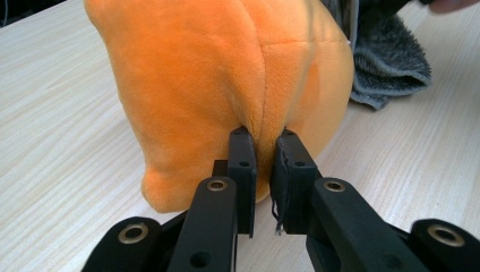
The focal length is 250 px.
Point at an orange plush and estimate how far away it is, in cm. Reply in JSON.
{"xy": [226, 73], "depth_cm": 10.3}
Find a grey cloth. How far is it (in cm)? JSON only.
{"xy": [388, 62], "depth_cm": 19.4}
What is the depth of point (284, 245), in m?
0.14
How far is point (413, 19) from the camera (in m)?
0.27
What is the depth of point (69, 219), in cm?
15.4
